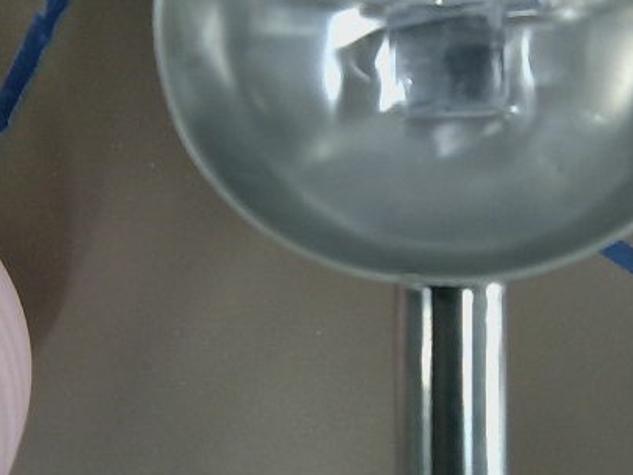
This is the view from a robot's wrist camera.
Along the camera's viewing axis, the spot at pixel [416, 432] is 9.7 centimetres out.
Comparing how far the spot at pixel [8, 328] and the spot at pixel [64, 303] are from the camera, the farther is the spot at pixel [64, 303].
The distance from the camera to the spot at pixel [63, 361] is 35.1 centimetres.
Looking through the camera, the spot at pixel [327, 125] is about 12.9 centimetres away.
